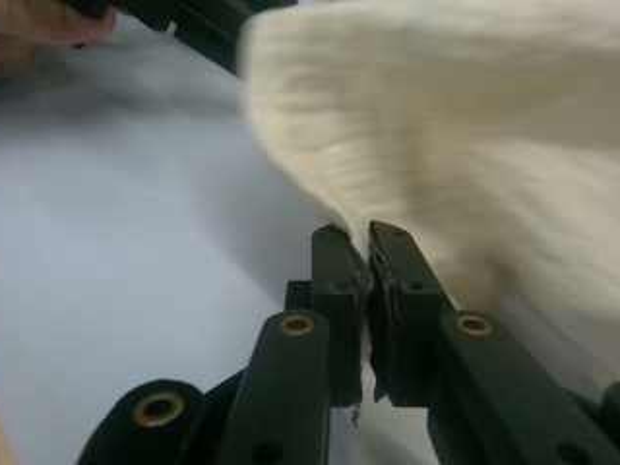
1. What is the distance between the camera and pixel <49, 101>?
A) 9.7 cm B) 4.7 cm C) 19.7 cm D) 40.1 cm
C)
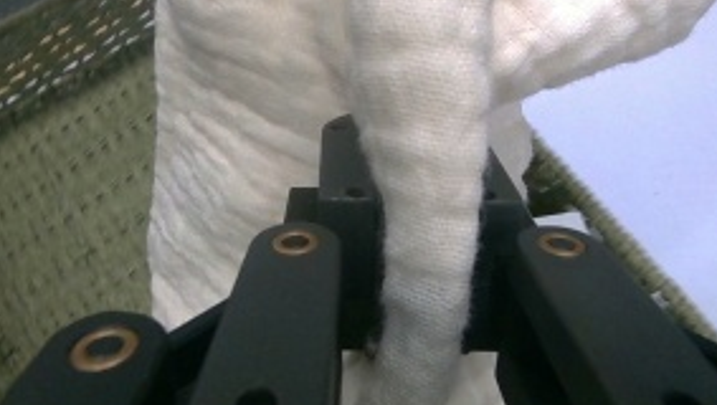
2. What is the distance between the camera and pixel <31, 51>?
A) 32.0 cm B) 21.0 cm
A)
